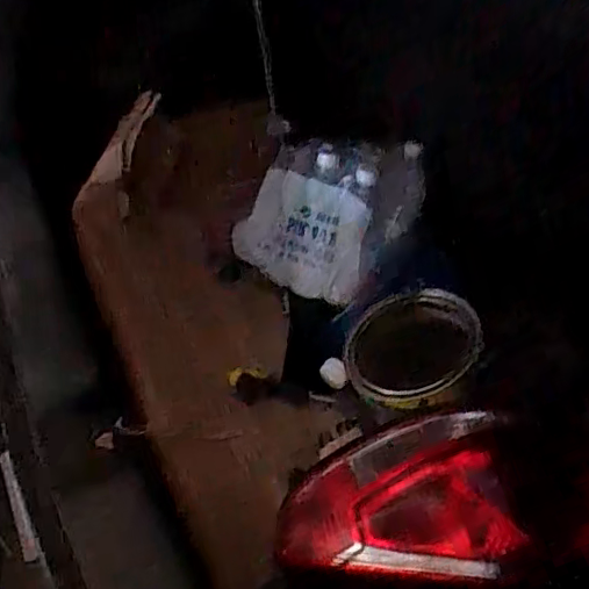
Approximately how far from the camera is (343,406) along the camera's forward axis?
85.4cm

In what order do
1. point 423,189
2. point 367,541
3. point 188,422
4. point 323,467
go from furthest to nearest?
point 423,189, point 188,422, point 323,467, point 367,541

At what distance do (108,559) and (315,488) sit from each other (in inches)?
8.97

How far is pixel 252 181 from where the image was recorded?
1.171 metres

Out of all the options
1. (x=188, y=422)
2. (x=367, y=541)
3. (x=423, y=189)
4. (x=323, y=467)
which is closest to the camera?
(x=367, y=541)

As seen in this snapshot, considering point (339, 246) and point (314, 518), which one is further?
point (339, 246)

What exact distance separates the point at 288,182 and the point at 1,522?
2.068 feet

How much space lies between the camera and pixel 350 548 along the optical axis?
61.2 centimetres

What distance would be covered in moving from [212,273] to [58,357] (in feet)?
0.899

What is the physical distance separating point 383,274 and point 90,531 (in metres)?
0.532

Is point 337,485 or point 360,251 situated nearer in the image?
point 337,485

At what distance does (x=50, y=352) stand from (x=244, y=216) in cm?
37.4

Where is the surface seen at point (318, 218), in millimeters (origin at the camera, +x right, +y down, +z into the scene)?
(36, -110, 946)

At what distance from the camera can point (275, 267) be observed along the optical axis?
1.014 metres

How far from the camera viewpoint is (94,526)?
2.293 ft

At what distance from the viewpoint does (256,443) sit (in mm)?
851

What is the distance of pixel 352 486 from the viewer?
661 mm

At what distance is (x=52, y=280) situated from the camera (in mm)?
1030

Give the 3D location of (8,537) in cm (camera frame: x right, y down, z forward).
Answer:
(-39.0, 33.1, 89.4)

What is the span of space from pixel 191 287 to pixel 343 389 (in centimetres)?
34.1

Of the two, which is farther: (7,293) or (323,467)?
(7,293)

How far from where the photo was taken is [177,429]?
0.831m

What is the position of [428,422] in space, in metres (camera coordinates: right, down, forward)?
(0.138, 0.132, 0.672)
